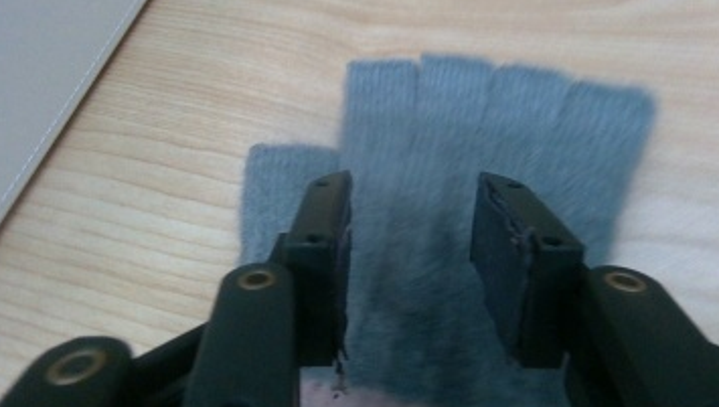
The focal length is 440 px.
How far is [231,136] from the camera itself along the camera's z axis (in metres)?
0.15

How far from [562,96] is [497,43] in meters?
0.05

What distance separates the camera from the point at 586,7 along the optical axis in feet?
0.51

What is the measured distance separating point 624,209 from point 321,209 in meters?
0.09

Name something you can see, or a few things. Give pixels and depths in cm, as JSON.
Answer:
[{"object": "grey knit glove", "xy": [493, 134], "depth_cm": 11.9}]

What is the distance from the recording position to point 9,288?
5.64 inches

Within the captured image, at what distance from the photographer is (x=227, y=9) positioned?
0.601 feet

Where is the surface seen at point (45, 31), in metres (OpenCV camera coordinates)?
(-0.109, -0.060, 0.152)

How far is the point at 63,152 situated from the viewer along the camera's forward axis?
0.16 meters

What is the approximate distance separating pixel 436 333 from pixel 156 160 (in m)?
0.12

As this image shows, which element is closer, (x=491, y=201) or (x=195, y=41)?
(x=491, y=201)

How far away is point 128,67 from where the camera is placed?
17.7 centimetres

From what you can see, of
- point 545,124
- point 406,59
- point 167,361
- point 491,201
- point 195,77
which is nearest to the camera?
point 167,361

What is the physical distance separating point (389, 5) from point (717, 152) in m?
0.12

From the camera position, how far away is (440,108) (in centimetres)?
12.7

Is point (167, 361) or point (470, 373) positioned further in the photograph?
point (470, 373)

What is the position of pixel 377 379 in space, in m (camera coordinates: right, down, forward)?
(0.004, 0.037, 0.094)

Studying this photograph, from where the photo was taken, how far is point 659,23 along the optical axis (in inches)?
5.80
